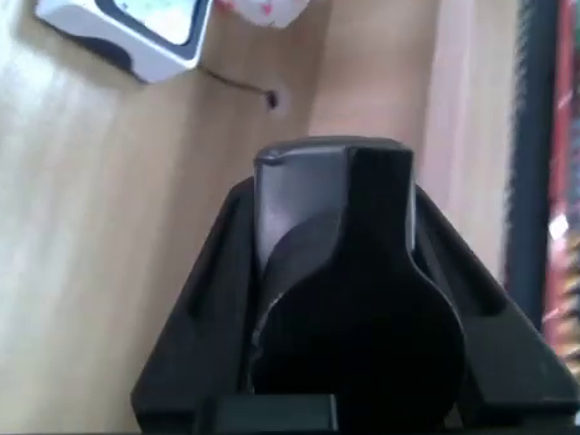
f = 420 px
the surface at (399, 128) depth (from camera): 52.5 centimetres
the surface at (27, 44) depth (from camera): 30.5 centimetres
the surface at (59, 78) depth (from camera): 32.5 centimetres
the surface at (121, 247) depth (from camera): 37.3 centimetres
the surface at (118, 46) depth (from camera): 33.5 centimetres
